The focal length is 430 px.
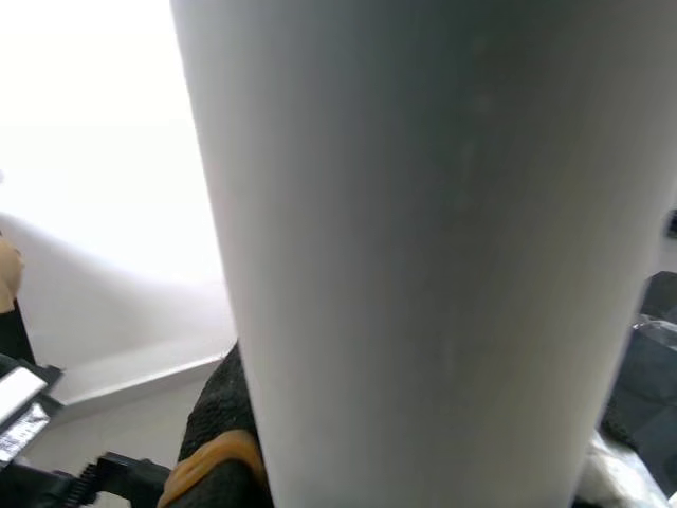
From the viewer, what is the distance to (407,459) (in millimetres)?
60

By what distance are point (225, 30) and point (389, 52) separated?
2.0 centimetres

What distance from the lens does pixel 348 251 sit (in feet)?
0.168

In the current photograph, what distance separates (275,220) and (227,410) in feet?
0.114

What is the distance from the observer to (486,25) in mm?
42

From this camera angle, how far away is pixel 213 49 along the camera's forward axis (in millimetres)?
52

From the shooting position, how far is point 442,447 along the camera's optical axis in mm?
58

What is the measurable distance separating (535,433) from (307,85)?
0.055 meters

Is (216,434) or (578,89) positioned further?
(216,434)

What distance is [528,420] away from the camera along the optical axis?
5.8cm

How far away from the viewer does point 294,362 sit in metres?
0.061

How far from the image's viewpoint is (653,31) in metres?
0.043

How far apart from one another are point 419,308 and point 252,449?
37mm

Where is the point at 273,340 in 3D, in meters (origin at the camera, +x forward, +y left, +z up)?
(0.062, 0.010, -0.013)

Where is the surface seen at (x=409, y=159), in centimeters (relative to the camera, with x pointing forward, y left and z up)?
(4.6, -0.7, 1.0)

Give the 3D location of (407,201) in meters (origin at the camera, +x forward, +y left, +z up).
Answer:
(0.047, -0.007, 0.005)

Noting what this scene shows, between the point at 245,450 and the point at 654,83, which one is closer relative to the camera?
the point at 654,83

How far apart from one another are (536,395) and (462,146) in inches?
1.36

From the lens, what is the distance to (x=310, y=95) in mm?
48

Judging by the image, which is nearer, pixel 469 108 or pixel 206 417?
pixel 469 108
